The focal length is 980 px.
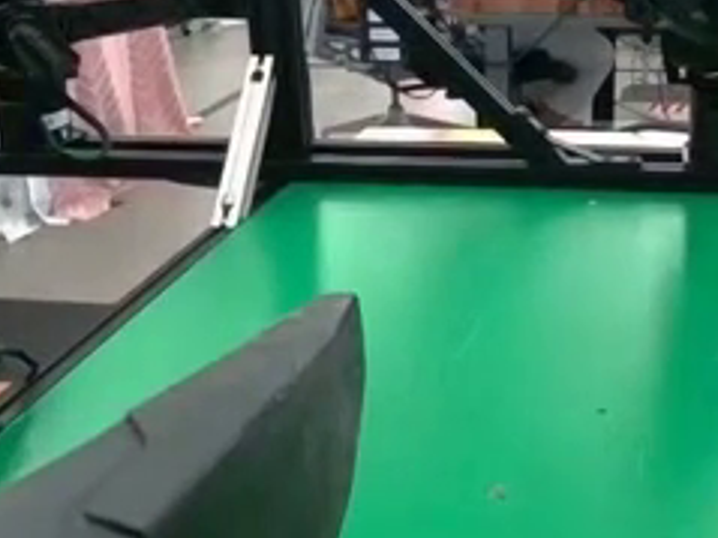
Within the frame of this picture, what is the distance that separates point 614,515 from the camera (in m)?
0.410

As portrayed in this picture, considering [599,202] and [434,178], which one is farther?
[434,178]

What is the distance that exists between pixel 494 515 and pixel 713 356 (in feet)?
0.590

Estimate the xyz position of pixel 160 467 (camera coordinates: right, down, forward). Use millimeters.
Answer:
(-13, 14, 72)

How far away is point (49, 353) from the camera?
60.1 cm

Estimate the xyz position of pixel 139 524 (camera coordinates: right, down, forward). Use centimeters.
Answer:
(-1.3, 1.6, 6.5)

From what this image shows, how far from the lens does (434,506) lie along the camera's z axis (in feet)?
1.414

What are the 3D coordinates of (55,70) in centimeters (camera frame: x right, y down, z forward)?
(-28.7, -19.3, 97.6)

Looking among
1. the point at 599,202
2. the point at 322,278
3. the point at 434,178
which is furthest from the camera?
the point at 434,178

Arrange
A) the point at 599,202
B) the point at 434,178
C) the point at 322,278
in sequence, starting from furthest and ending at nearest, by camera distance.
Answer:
the point at 434,178 → the point at 599,202 → the point at 322,278

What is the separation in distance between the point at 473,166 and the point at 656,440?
414mm

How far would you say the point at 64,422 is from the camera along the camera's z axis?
528mm

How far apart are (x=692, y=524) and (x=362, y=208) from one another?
1.456 feet

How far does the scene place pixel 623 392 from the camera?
499mm

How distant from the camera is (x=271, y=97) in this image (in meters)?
0.837

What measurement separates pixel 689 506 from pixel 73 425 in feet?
0.998

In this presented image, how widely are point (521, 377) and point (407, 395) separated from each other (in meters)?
0.062

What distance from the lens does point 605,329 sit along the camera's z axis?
1.851 ft

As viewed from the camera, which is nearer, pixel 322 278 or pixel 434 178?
pixel 322 278

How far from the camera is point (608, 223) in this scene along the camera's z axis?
715 millimetres

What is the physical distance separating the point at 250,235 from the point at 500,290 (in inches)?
8.56

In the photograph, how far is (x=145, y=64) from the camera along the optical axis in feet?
14.187
